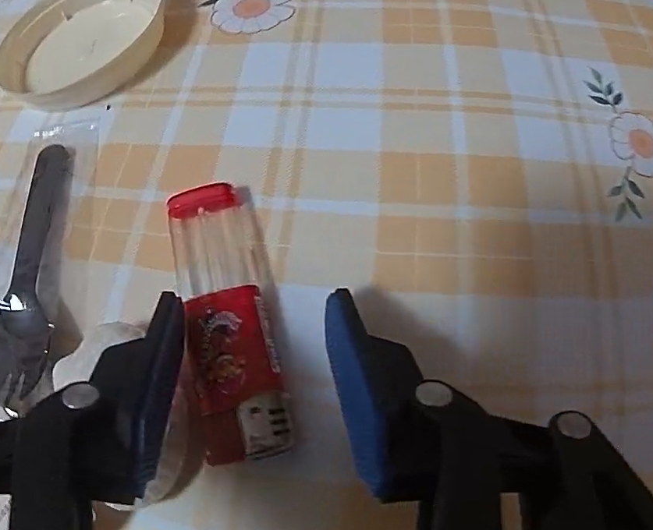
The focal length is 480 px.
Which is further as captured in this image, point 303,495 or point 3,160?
point 3,160

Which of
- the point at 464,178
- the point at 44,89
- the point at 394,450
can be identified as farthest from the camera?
the point at 44,89

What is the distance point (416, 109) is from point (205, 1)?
0.390ft

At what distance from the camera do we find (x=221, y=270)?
137 mm

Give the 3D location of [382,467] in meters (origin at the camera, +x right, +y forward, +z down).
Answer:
(0.010, 0.073, 0.033)

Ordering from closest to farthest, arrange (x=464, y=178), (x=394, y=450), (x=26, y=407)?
(x=394, y=450) → (x=26, y=407) → (x=464, y=178)

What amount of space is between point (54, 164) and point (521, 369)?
176mm

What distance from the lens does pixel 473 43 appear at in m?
0.174

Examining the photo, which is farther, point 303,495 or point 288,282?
point 288,282

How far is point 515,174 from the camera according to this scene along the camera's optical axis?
5.86 inches

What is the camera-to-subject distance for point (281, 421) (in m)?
0.117

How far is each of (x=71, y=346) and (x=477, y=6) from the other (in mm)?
210

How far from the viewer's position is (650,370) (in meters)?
0.119

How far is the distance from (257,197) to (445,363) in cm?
7.8

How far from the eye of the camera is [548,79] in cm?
16.5

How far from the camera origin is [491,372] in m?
0.125

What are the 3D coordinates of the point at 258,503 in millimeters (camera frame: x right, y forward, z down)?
(-15, 115, 63)

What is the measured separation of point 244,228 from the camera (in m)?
0.148

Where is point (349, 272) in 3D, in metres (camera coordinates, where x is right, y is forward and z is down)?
(0.007, 0.140, 0.002)

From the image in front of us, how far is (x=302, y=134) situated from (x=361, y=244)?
0.153ft

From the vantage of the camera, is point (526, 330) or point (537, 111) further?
point (537, 111)

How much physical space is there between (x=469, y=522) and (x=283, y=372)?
78 millimetres

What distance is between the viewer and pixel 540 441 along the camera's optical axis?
77 mm
